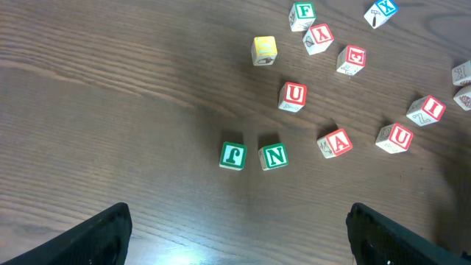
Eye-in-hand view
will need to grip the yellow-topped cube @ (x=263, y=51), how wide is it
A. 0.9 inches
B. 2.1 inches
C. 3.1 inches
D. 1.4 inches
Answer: D
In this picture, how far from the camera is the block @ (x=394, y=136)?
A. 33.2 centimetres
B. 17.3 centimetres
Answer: A
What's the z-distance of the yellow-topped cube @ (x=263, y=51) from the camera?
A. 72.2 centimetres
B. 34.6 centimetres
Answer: B
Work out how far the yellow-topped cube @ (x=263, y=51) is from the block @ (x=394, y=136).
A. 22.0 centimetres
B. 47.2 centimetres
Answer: A
